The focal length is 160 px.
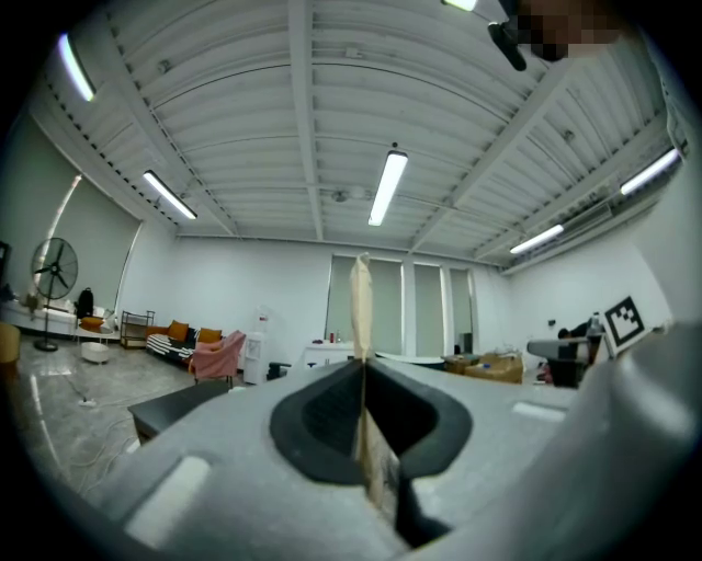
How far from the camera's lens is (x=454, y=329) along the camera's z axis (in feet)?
14.336

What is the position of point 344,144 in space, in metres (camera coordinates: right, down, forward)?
(-0.194, -1.812, 1.869)

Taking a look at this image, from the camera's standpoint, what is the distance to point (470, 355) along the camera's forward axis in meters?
3.346

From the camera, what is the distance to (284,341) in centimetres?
346.8

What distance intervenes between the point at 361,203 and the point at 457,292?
3934 mm

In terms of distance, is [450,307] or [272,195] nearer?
[272,195]

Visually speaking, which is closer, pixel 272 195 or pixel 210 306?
pixel 272 195

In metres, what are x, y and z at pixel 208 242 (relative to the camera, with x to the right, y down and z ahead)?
(-4.355, -1.022, 3.764)

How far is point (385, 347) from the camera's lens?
12.877 ft

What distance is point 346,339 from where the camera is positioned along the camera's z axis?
382.4cm

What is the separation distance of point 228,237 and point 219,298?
1764mm

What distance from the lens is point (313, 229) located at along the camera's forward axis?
13.355ft

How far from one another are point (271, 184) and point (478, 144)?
3.343 meters

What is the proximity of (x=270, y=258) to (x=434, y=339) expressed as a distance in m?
4.907

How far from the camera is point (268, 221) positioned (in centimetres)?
368.2

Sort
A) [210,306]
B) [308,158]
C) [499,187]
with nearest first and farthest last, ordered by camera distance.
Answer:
[308,158] < [499,187] < [210,306]

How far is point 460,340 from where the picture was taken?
4.320 meters
